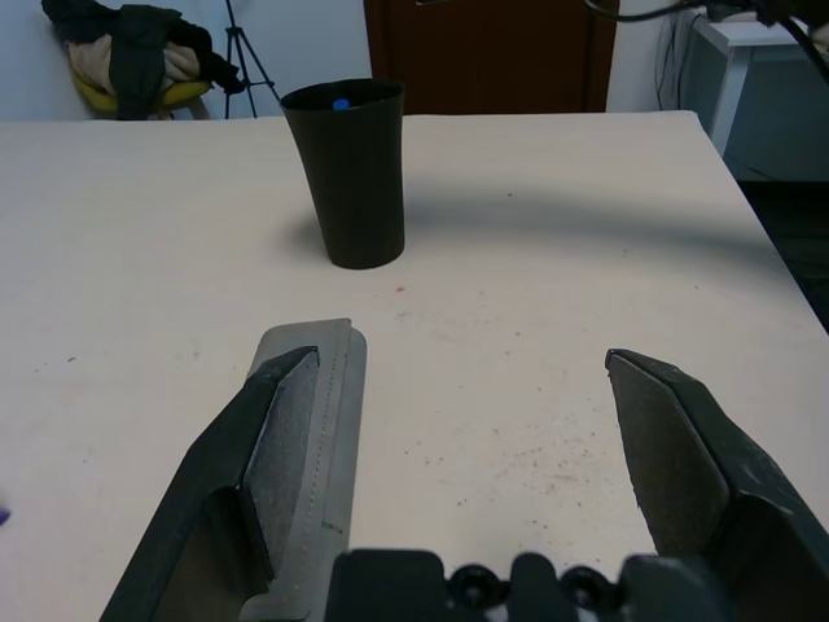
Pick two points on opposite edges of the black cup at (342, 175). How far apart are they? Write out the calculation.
Real size ≈ 13.0 cm
Edges: (342, 82), (342, 266)
Size in the image = 266 - 82 = 184 px
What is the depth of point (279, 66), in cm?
218.8
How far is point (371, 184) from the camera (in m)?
0.331
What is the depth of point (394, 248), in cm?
37.3
